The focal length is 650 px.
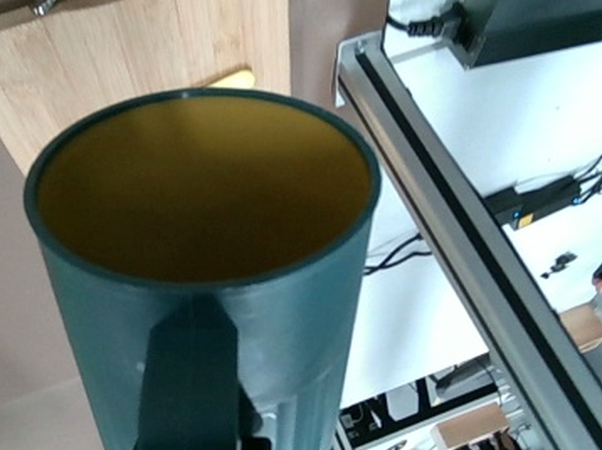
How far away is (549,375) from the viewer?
1.352ft

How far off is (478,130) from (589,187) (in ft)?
1.146

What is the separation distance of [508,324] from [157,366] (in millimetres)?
359

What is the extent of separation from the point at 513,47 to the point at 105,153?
51.6 cm

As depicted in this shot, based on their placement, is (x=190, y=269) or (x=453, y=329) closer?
(x=190, y=269)

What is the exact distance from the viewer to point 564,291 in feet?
4.948

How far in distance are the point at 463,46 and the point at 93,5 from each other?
0.326 meters

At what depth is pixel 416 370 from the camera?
63.22 inches

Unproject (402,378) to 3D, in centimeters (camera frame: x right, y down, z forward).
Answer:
(24.9, 38.2, 162.6)

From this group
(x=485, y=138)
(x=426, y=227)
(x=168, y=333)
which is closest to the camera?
(x=168, y=333)

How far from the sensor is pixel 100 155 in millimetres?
155

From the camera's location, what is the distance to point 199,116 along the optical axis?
0.534 feet

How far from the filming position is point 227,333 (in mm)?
119

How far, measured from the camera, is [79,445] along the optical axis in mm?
1139

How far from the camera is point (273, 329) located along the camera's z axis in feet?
0.411

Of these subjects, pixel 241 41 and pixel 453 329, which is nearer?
pixel 241 41

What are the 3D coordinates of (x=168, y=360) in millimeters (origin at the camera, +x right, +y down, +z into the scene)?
(-24, 24, 114)

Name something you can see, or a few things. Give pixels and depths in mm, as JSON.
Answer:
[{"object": "cup", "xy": [204, 262], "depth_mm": 183}]
